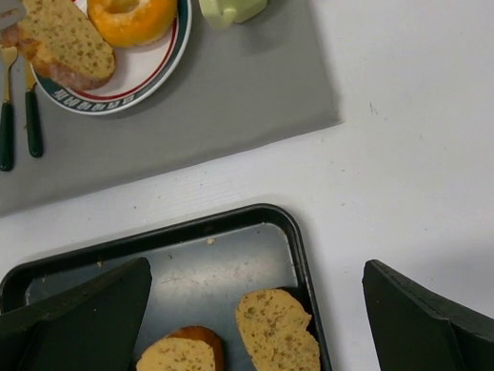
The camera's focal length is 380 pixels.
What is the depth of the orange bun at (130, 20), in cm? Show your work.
Actual span ≈ 8.4 cm
Endpoints: (92, 20), (172, 20)
Span in the image = 172 - 92 = 80 px
Distance = focal length · actual span / span in the image = 380 · 8.4 / 80 = 39.9 cm
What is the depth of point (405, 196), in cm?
35.2
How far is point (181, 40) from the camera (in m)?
0.386
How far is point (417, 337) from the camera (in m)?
0.093
